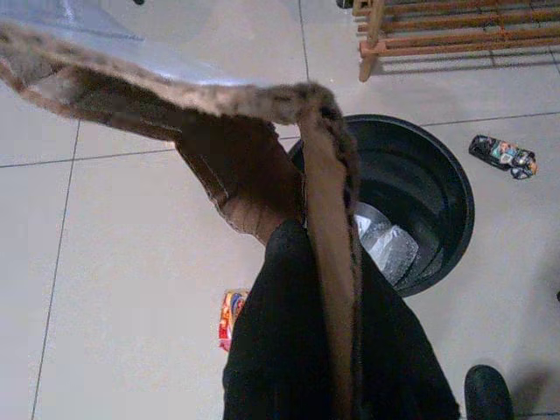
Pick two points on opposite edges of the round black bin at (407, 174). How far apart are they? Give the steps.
Physical span ≈ 21.9 cm
Endpoints: (385, 116), (446, 274)
Apparent span = √((446 − 385)² + (274 − 116)²) = 169 px
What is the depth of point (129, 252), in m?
0.710
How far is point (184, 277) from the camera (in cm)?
68.2
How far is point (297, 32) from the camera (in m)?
0.849
